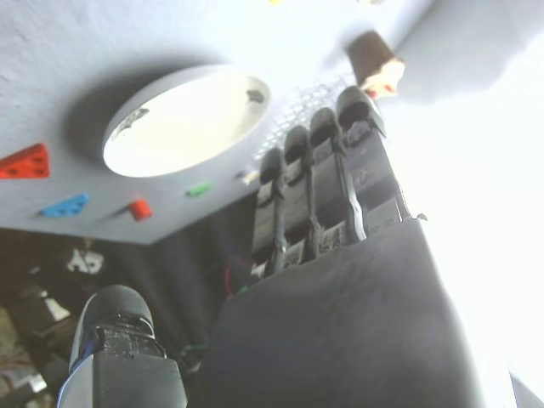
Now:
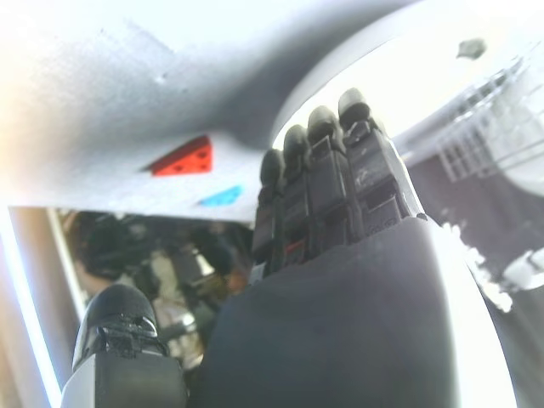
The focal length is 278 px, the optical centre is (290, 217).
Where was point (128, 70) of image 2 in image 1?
out of view
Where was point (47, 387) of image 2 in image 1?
out of view
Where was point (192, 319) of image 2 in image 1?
[41, 378]
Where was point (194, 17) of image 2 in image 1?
[25, 59]
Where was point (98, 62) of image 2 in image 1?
out of view
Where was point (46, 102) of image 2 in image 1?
out of view
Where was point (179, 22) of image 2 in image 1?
[13, 62]
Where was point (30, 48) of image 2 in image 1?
out of view
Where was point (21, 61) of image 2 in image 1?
out of view
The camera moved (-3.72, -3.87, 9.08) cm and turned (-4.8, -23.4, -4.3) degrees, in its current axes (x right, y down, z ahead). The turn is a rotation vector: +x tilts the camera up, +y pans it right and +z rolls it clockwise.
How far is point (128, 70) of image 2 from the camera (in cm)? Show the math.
Match in image 1: out of view, so can't triangulate
Depth ≈ 12.3 cm
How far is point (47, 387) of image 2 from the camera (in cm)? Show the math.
Match in image 1: out of view, so can't triangulate
Depth ≈ 35.4 cm
